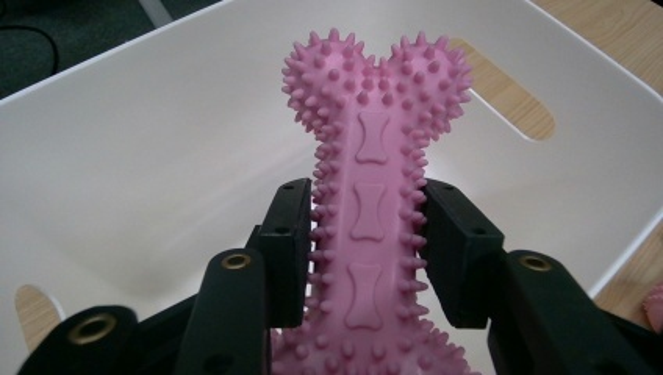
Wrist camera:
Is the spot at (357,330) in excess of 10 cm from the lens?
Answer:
nope
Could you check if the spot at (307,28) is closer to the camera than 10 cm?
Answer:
nope
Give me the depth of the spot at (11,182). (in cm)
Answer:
14.7 cm
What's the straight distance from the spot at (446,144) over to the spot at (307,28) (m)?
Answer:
0.132 m
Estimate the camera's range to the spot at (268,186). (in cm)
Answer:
27.0 cm
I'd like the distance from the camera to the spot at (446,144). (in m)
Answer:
0.257 m
